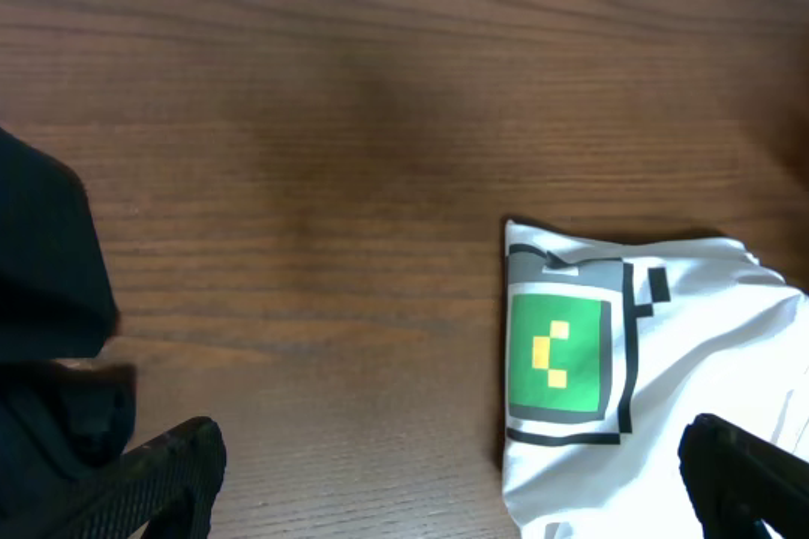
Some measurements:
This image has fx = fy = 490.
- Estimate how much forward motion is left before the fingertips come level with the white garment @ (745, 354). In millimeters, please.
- about 139 millimeters
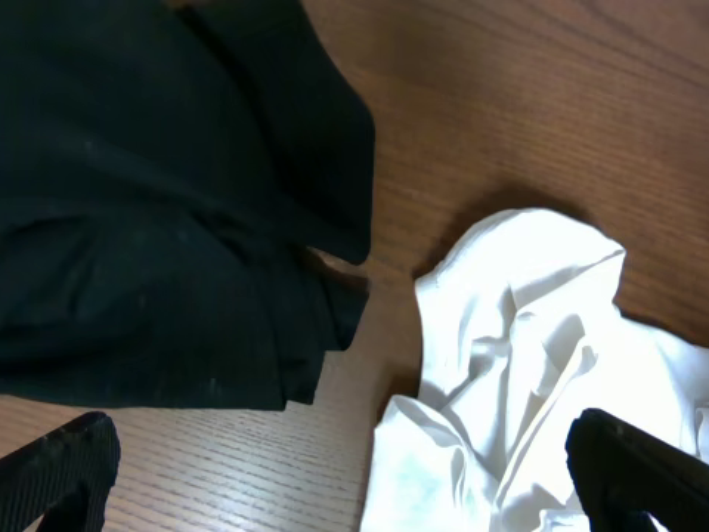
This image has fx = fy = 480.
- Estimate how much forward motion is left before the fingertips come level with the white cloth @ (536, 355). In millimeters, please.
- about 167 millimeters
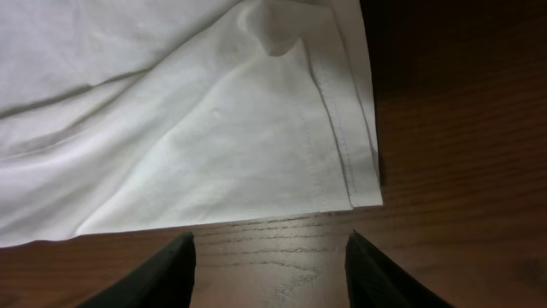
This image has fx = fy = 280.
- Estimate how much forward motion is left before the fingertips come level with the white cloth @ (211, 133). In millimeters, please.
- about 92 millimeters
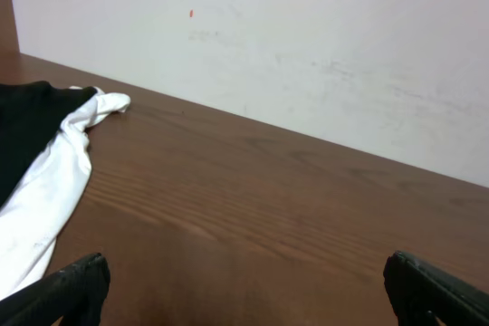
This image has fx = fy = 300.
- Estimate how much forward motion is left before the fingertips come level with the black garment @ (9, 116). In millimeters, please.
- about 297 millimeters
